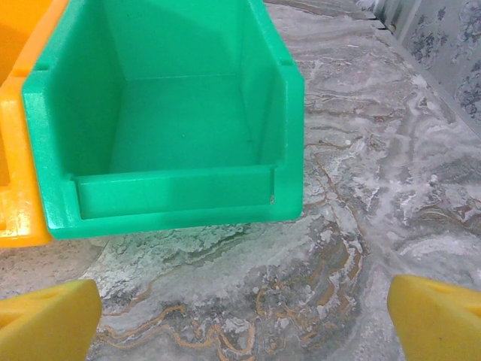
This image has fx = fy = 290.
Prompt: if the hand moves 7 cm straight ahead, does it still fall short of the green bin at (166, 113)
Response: Yes.

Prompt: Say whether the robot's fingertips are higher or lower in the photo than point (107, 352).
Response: Higher.

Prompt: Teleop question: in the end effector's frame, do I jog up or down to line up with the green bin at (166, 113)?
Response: up

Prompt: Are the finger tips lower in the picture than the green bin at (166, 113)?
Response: Yes.

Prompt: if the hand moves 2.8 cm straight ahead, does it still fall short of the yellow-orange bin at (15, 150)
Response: Yes.

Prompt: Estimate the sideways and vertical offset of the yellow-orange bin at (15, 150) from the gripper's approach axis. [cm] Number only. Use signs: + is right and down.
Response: (-9.7, -3.1)

